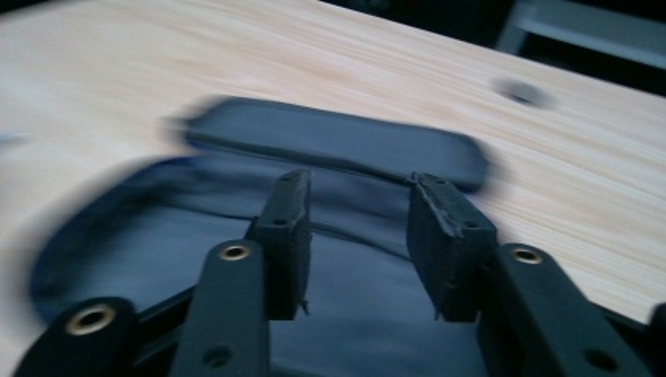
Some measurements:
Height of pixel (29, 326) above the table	0 millimetres
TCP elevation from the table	92 millimetres
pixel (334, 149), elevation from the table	22 millimetres
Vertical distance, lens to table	178 millimetres
